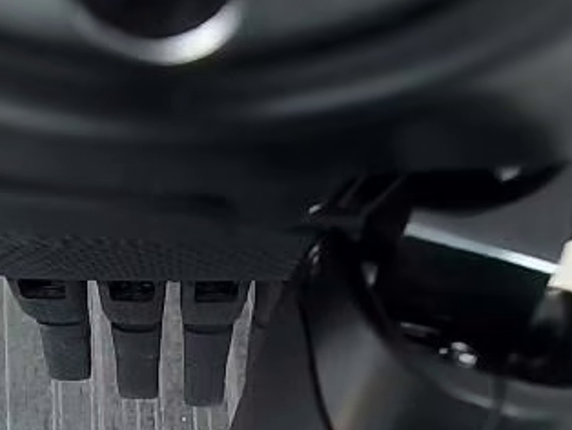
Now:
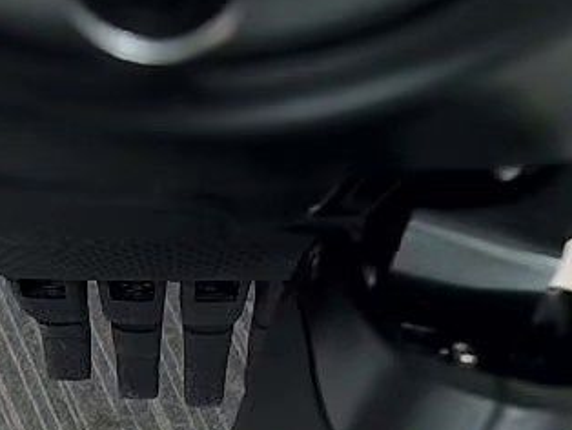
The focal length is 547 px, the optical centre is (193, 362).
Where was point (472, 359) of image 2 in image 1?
on the gripper
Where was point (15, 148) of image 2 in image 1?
on the gripper
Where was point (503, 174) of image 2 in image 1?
on the gripper
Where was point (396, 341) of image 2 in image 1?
on the gripper
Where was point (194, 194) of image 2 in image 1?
on the gripper
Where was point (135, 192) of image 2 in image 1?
on the gripper
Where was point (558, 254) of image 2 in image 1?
on the gripper
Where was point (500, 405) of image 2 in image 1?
on the gripper
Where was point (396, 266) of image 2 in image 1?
on the gripper
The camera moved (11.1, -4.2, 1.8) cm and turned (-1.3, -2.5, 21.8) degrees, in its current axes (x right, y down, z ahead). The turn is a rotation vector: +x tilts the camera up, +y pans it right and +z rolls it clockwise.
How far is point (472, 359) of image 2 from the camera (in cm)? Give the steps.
Match in image 1: it moves with the camera, so can't triangulate
Depth ~ 5.2 cm
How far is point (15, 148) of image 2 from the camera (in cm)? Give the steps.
Match in image 1: it moves with the camera, so can't triangulate
Depth ~ 5.7 cm
